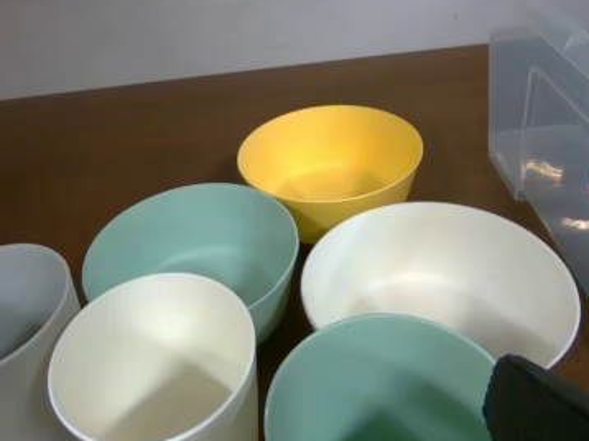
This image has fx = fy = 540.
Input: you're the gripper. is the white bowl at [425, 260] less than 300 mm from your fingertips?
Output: yep
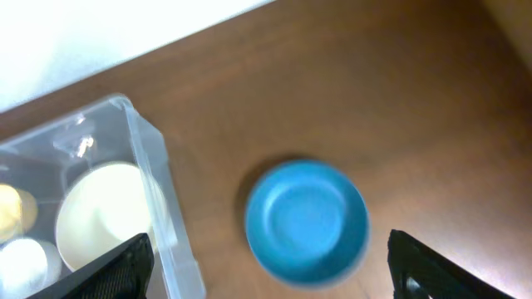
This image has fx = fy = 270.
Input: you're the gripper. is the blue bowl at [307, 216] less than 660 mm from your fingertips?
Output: yep
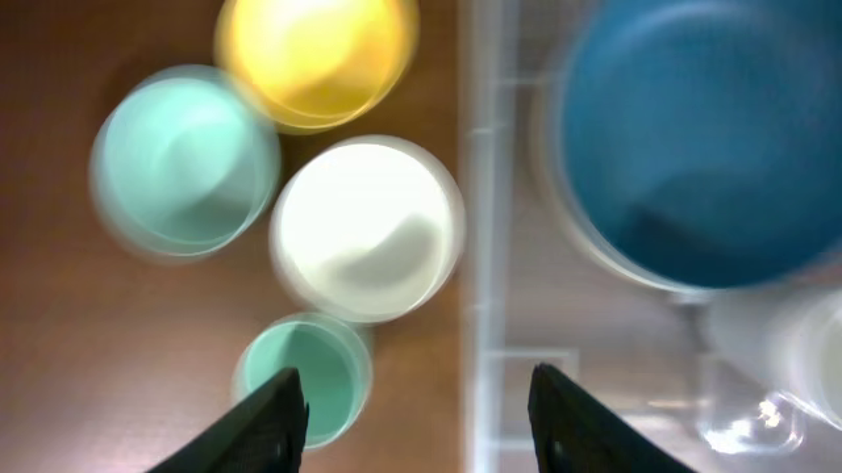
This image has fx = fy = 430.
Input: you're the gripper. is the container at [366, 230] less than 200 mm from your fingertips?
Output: nope
